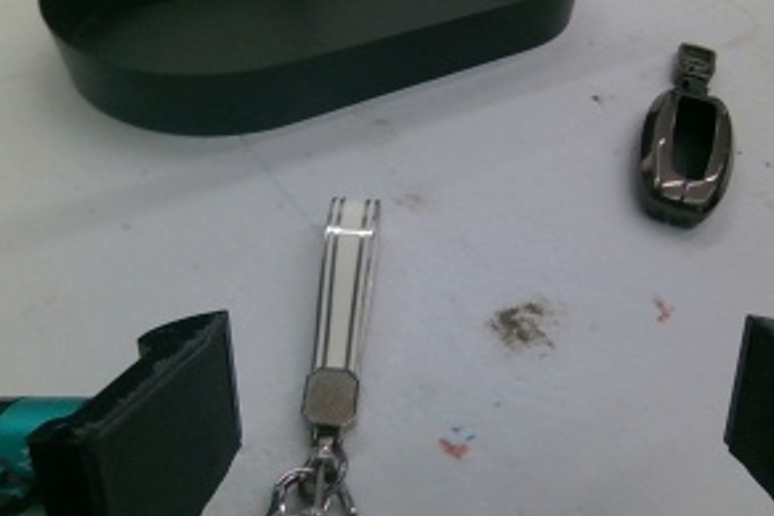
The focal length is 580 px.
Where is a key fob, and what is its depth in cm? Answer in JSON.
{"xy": [684, 134], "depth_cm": 25.8}
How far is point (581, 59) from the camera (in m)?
0.320
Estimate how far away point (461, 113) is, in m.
0.282
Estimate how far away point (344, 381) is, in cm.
17.6
